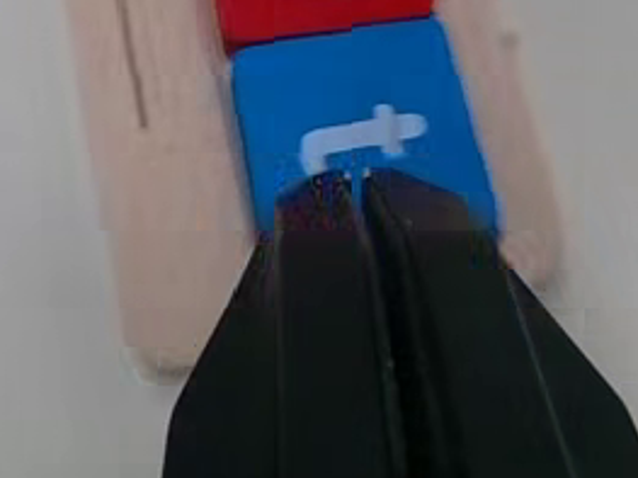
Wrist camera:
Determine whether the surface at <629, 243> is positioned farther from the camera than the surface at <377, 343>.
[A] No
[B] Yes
B
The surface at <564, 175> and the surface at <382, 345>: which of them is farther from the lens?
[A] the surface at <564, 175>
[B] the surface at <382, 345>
A
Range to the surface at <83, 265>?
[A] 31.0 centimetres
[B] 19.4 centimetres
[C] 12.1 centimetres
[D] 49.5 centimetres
C
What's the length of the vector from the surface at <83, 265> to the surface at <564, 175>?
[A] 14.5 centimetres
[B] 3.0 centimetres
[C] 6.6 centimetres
C
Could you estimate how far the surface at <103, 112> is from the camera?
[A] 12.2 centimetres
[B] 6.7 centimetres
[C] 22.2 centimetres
A
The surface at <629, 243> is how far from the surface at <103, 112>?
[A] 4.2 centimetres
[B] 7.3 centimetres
B
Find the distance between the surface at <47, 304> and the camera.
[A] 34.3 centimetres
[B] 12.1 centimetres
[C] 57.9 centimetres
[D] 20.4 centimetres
B
